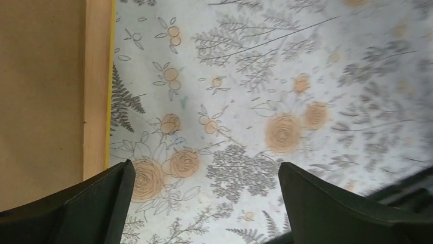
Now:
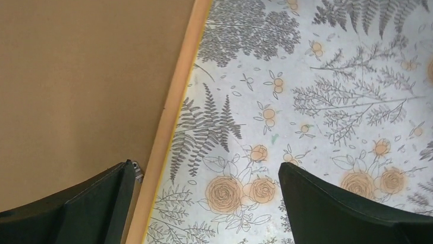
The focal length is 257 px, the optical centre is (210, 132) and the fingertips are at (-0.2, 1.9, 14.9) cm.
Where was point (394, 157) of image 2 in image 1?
[315, 91]
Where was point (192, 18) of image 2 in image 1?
out of view
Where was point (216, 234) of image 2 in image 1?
[145, 223]
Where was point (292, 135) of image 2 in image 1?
[204, 93]
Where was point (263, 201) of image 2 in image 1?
[188, 175]
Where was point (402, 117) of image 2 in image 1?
[318, 45]
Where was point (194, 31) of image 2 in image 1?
out of view
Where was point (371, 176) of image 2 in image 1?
[295, 117]
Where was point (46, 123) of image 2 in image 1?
out of view
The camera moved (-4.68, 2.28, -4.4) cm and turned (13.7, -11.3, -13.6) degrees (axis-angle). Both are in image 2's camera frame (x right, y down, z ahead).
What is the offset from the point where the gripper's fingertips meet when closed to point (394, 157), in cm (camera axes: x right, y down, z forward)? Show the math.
In image 1: (315, 91)
Lens distortion: small
With the camera's turn undone = (315, 91) rotated by (-13.7, 11.3, 13.6) degrees = (380, 187)
Disparity in y = 187 - 157 = 30 px
Pixels from centre = 187 - 132 = 55 px
Depth = (focal length * move down - pixels from centre * move ahead) / disparity = (257 * 2.28 - 55 * (-4.4)) / 30 = (585.96 - (-242)) / 30 = 827.96 / 30 = 27.6 cm
Right of the camera: about 20.1 cm
Down from the camera: about 2.7 cm
From the fingertips = (right, down, depth) - fingertips = (20.1, 2.7, 27.6) - (-0.2, 1.9, 14.9) = (20.3, 0.8, 12.7) cm
Between the fingers? no
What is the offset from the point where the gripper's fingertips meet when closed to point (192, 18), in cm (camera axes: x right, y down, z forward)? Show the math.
In image 1: out of view, so can't triangulate
Depth by eye: about 26.7 cm
Right of the camera: about -1.8 cm
Down from the camera: about -12.0 cm
From the fingertips = (right, down, depth) - fingertips = (-1.8, -12.0, 26.7) - (-0.2, 1.9, 14.9) = (-1.6, -13.9, 11.8) cm
Between the fingers? no
